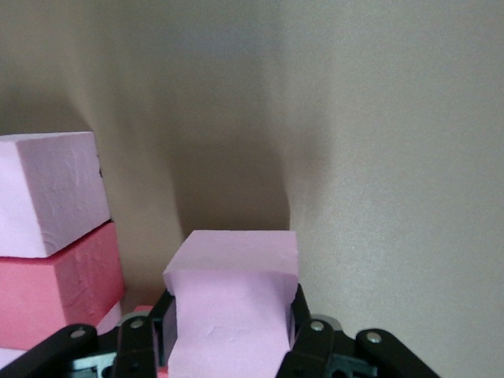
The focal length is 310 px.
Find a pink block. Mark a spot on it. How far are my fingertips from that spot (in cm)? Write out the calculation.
Where the fingertips would meet: at (235, 307), depth ≈ 16.4 cm
Pink block: at (53, 200), depth ≈ 16.4 cm
Forward = object depth - fingertip depth = 16.4 - 16.4 = 0.0 cm
Right of the fingertips ≈ -9.9 cm
Down from the fingertips ≈ -5.8 cm
Straight-line distance = sqrt(forward^2 + right^2 + down^2) = sqrt(0.0^2 + (-9.9)^2 + (-5.8)^2) = 11.5 cm
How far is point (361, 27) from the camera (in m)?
0.161
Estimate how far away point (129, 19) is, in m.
0.175
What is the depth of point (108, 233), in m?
0.208
